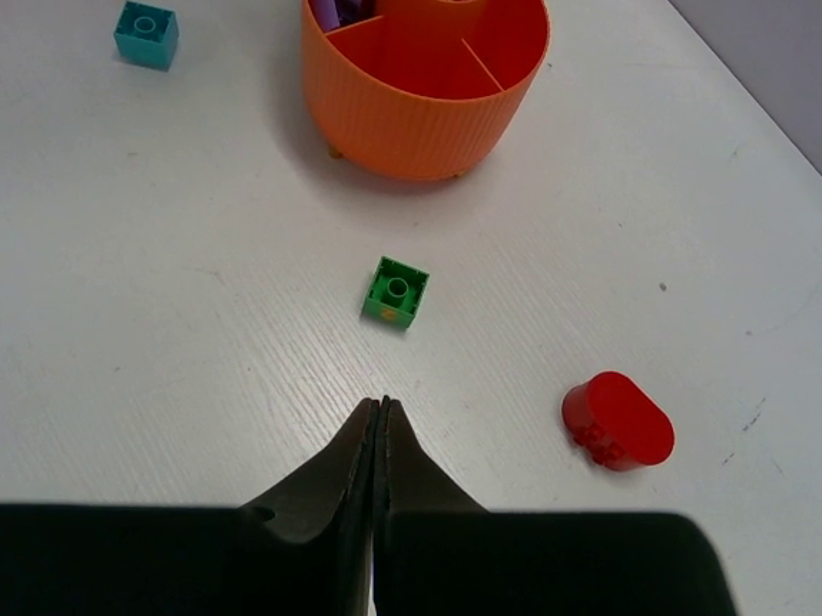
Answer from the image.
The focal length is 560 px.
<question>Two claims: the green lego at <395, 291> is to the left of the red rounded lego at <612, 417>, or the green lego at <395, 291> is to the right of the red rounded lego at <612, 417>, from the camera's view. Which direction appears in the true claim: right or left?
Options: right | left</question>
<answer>left</answer>
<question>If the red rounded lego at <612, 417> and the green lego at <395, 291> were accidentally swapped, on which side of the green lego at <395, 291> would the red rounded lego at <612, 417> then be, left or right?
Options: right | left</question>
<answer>left</answer>
